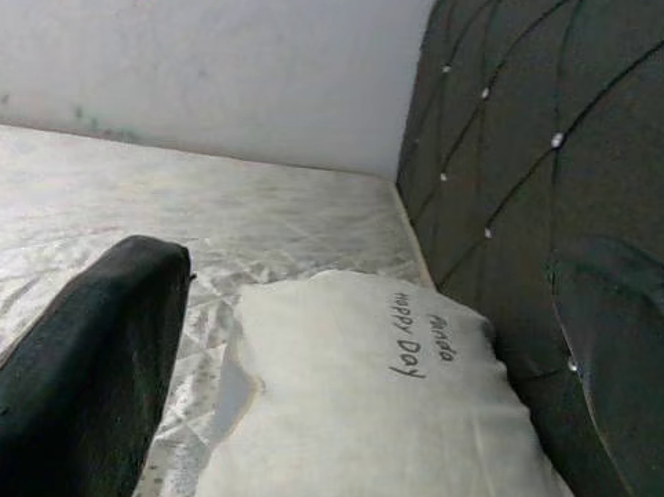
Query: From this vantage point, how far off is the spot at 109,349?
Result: About 68 millimetres.
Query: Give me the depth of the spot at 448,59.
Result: About 1060 millimetres.
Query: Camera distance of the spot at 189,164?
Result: About 1322 millimetres.
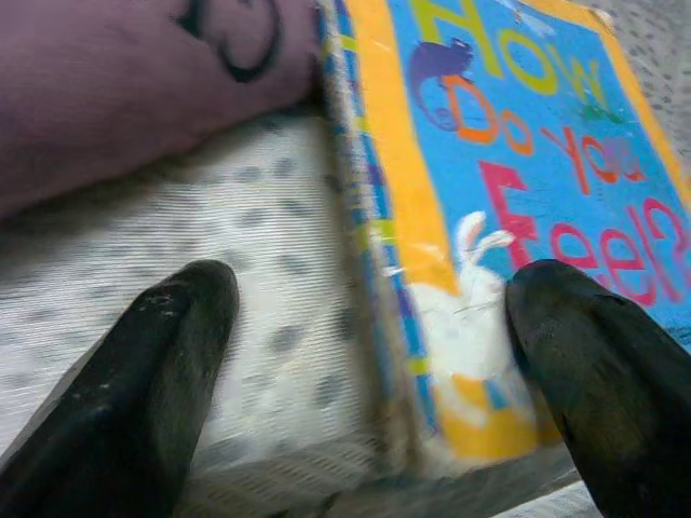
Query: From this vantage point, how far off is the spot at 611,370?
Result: About 66 millimetres.
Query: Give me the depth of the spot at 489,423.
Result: About 85 millimetres.
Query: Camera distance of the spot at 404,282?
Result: About 92 millimetres.
